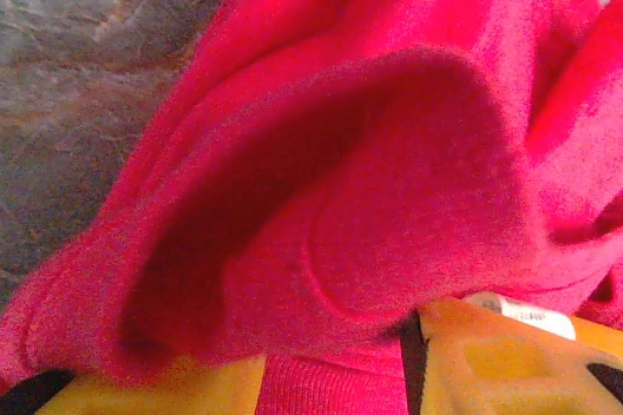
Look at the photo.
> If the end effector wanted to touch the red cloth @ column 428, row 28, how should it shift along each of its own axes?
20 mm to the right, 52 mm up, 23 mm forward
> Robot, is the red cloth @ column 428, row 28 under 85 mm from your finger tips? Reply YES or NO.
YES
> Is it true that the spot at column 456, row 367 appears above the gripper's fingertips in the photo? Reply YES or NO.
NO
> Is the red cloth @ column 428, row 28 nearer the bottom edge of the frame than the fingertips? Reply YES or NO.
NO
